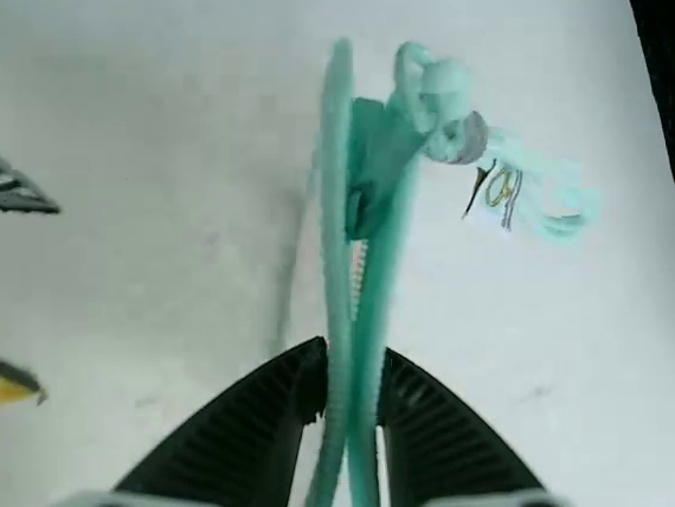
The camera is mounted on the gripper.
Please determine how far apart the pouch at pixel (342, 205) and the point at (274, 36) are.
Answer:
~21.7 cm
Estimate depth: the point at (135, 422).
Answer:
~28.1 cm
The point at (360, 415) to the point at (477, 204), how far?
Answer:
~25.1 cm
The pouch at pixel (342, 205) or the point at (524, 226), which one's closer?
Answer:
The pouch at pixel (342, 205)
The point at (477, 204) vs the point at (23, 7): is the first one farther from the camera?
Answer:
Yep
What's the spatial distance between the point at (605, 98) and the point at (135, 422)?
Answer:
~36.7 cm
